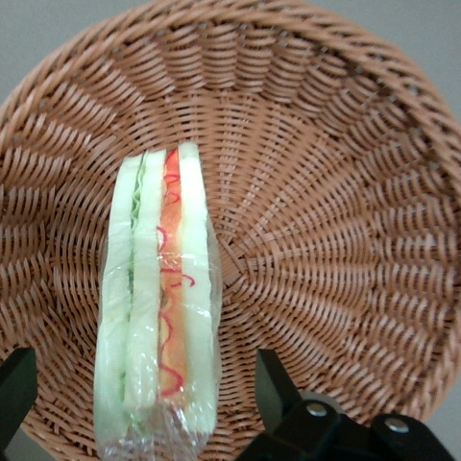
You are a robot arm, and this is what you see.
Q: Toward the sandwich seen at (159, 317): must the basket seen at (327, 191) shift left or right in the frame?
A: left
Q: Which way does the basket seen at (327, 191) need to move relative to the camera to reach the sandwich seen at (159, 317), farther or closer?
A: closer
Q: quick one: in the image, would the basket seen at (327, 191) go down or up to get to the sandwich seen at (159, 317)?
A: down
